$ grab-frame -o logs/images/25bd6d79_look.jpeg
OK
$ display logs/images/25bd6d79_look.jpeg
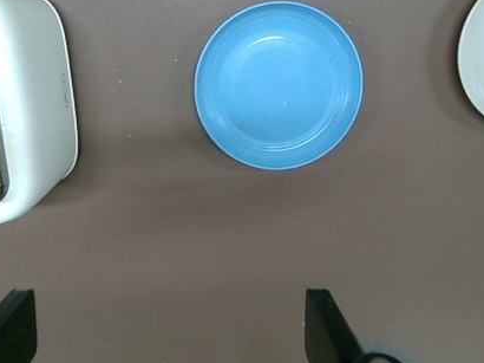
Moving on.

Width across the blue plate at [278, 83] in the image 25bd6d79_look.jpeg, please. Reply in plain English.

20.0 cm, roughly.

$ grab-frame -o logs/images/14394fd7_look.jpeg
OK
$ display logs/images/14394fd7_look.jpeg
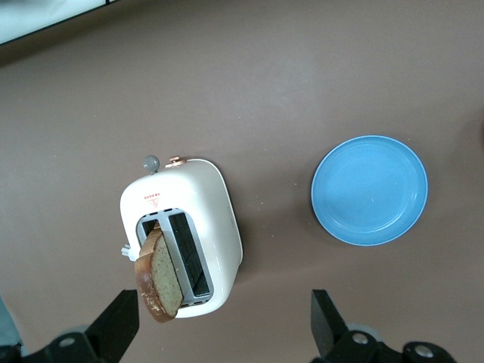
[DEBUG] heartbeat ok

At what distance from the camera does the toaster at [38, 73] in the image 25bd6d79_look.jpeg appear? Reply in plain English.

About 44.5 cm.

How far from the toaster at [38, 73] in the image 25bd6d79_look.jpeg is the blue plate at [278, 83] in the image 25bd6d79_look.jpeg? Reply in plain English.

They're about 27.7 cm apart.

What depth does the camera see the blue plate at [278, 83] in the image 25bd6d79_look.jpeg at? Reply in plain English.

Looks like 55.7 cm.

